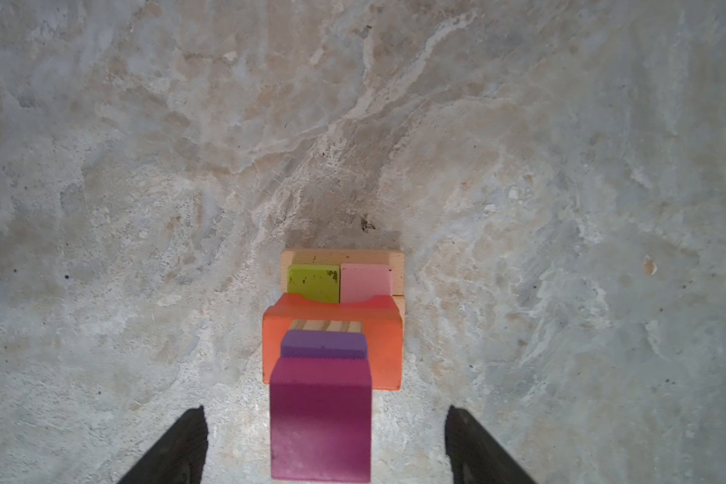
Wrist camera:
distance camera the magenta cube near x=320, y=430
(Unit: m) A rough figure will do. -> 0.10m
